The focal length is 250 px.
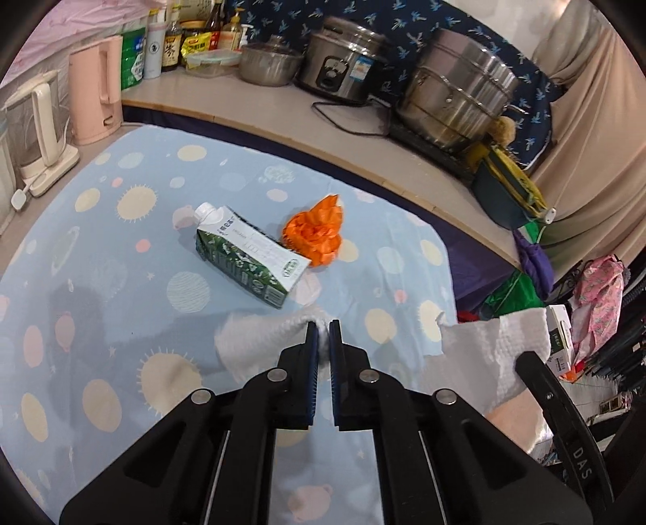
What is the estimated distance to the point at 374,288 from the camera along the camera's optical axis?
1.044 feet

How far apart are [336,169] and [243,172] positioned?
0.17m

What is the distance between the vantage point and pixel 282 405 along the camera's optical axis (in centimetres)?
6.7

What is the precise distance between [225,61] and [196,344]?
72.9 centimetres

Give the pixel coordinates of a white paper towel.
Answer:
(259,343)

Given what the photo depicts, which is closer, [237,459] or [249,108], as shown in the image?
[237,459]

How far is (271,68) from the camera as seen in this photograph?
51.9 cm

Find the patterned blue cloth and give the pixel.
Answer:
(101,250)

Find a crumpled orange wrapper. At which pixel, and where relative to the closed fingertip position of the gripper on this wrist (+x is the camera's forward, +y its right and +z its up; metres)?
(317, 232), offset (0.149, -0.007, 0.068)

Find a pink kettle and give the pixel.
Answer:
(95, 89)

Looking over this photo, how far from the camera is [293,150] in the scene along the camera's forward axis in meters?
0.42

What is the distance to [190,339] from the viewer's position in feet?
0.68

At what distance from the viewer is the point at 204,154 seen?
35.5 centimetres

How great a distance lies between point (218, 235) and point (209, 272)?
50 mm

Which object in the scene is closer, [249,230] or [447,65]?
[249,230]

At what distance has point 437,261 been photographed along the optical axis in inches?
16.00

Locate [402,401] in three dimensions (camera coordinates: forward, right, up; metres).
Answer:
(0.063, 0.023, -0.041)

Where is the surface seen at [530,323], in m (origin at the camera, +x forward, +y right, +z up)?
(0.122, 0.141, -0.042)

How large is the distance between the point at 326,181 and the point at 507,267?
636 millimetres

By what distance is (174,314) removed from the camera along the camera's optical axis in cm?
21.3

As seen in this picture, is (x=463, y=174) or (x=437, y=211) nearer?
(x=437, y=211)

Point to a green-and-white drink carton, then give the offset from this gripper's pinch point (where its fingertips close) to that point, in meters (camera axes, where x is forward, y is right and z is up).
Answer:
(246, 259), offset (0.099, -0.073, 0.038)
